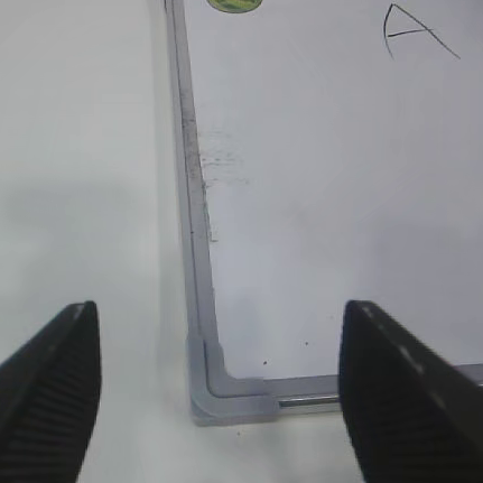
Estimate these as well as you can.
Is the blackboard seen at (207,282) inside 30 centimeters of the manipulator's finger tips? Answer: Yes
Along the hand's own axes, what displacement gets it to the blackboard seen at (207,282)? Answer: Left: 0.5 centimeters, then down: 10.2 centimeters, then forward: 20.2 centimeters
